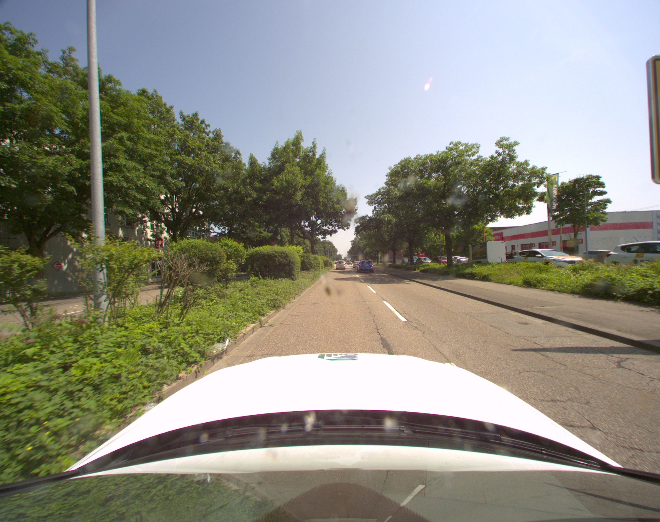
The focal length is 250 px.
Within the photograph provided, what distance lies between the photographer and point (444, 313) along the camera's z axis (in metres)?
6.99

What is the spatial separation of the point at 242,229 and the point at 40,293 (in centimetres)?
4148

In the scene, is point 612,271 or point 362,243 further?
point 362,243

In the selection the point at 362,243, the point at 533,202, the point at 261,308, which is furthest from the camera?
the point at 362,243

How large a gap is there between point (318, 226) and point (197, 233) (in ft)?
79.4

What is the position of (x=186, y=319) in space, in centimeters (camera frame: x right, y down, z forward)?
(-270, 108, 451)

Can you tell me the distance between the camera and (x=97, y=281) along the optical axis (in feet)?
13.9

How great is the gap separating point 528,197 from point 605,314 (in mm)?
15493

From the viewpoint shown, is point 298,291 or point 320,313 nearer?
point 320,313

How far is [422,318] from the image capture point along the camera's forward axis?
6535 mm

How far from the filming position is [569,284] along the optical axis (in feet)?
29.4

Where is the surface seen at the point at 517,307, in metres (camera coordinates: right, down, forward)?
(5.39, 1.39, 7.30)

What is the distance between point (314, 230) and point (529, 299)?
25330 mm

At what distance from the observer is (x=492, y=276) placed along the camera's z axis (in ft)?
44.7

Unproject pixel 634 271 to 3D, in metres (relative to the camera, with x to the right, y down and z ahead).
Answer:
(10.38, 0.41, 8.56)

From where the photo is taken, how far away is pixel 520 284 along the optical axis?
11.4m

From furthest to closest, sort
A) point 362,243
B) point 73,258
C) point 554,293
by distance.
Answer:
point 362,243 → point 73,258 → point 554,293

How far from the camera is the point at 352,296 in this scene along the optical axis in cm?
1065

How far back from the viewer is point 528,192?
17.7m

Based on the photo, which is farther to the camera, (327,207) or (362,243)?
(362,243)

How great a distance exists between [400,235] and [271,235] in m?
22.3

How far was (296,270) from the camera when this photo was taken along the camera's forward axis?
13.2 m

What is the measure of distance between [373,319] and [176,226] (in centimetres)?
2524
